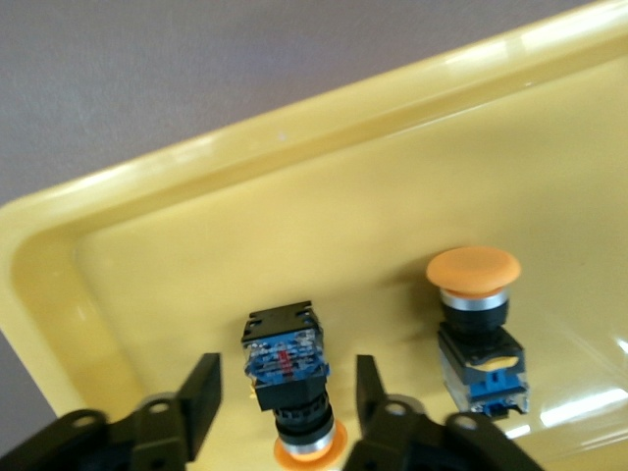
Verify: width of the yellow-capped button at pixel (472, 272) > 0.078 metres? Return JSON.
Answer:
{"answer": false}
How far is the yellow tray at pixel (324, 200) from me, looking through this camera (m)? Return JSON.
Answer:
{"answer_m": 0.180}
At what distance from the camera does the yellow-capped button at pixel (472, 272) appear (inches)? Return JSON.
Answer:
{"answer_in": 6.6}
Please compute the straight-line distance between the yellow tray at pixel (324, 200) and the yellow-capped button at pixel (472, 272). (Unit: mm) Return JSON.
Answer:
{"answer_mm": 74}
